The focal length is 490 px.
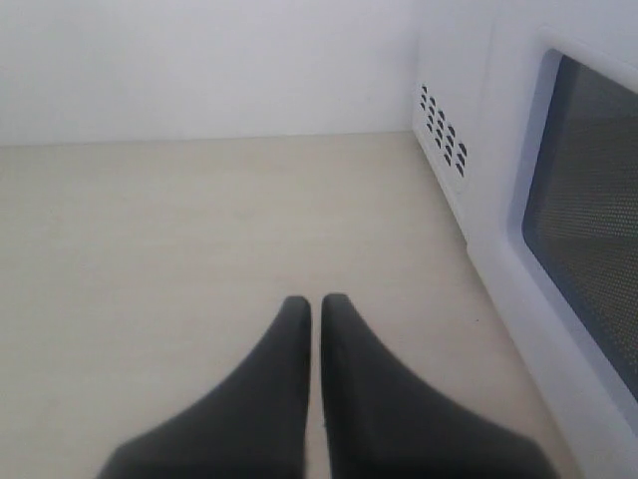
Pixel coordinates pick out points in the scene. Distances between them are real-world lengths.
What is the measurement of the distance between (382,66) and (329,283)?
31.2cm

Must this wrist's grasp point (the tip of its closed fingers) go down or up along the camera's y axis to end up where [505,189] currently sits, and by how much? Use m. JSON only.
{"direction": "up", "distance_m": 0.051}

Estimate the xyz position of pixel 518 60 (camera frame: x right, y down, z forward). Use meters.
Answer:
(0.128, -0.099, 0.313)

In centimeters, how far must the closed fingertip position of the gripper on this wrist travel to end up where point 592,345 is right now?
18.2

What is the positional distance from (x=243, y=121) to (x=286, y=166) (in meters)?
0.097

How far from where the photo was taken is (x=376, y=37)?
564 millimetres

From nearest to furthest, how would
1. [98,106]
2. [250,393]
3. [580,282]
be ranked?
[250,393]
[580,282]
[98,106]

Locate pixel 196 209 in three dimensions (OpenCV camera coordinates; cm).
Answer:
(-11.9, -0.8, 48.7)

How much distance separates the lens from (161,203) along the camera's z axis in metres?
0.498

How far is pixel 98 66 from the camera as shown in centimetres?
56.7

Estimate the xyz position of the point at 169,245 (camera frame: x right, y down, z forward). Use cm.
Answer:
(-13.0, 2.5, 43.4)

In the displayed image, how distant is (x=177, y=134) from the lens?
2.042ft

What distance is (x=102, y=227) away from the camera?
46.2cm

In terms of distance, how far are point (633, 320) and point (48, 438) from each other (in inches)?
12.07

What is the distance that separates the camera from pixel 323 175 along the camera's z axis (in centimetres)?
54.4

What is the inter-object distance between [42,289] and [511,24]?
0.392 meters

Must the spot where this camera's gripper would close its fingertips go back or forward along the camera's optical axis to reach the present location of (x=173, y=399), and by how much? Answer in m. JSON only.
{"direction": "forward", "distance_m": 0.179}

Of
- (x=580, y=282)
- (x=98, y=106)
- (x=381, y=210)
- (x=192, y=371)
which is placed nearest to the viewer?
(x=580, y=282)

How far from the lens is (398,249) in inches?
16.66

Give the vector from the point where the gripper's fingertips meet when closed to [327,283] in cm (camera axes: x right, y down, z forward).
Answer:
(0.7, 2.1, 26.7)

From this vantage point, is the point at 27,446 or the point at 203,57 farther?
the point at 203,57

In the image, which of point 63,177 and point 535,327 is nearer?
point 535,327

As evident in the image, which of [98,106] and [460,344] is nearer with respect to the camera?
[460,344]

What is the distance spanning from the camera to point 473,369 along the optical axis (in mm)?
313

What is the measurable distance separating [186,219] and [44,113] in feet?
0.897

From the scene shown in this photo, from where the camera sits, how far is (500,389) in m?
0.300

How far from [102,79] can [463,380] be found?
508 millimetres
